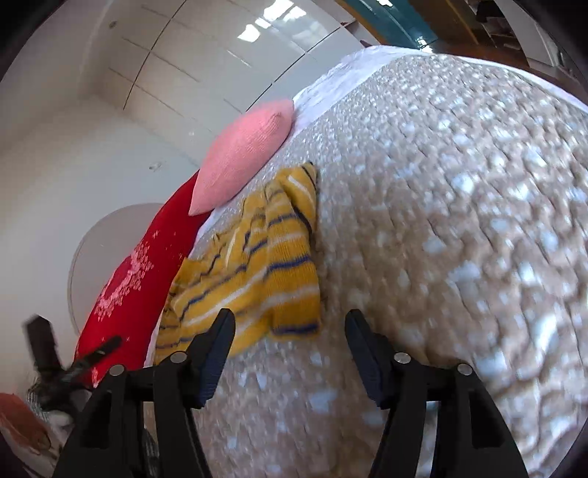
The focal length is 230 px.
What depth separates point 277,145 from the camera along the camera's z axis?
0.606 m

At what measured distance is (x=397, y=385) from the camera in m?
0.063

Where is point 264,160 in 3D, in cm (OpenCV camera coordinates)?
(-7.8, -26.7, 62.3)

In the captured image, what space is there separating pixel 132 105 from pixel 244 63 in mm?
1445

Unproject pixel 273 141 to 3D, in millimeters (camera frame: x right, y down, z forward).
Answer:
(-51, -312, 582)

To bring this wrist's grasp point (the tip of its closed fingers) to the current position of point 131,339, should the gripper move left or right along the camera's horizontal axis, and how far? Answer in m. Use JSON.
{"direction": "left", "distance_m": 0.526}

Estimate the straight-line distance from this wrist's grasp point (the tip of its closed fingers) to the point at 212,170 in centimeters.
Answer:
62.1

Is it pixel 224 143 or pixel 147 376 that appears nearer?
pixel 147 376

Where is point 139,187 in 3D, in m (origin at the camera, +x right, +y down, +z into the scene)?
(-1.447, -0.618, 1.748)

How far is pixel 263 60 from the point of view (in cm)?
154.0

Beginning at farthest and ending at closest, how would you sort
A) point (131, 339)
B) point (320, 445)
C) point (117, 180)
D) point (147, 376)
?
point (117, 180) → point (131, 339) → point (320, 445) → point (147, 376)

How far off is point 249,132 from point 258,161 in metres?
0.093

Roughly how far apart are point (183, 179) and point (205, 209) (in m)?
1.826

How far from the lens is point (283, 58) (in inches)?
59.98

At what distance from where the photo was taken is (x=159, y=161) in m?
2.028

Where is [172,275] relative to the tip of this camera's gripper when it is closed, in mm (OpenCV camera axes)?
(-425, 46, 598)

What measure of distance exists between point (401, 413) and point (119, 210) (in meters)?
2.112

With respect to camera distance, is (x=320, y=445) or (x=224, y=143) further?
(x=224, y=143)

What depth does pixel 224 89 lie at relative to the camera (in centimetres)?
173.8

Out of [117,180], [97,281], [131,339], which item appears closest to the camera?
[131,339]

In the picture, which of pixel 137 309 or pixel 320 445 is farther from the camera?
pixel 137 309

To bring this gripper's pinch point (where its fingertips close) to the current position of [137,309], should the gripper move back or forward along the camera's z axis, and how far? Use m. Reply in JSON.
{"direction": "forward", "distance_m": 0.484}

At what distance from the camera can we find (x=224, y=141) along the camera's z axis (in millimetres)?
625

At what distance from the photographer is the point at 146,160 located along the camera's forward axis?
191.1cm

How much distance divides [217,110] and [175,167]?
779mm

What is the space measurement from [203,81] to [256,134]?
6.315 ft

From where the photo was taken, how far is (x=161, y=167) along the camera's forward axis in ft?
6.607
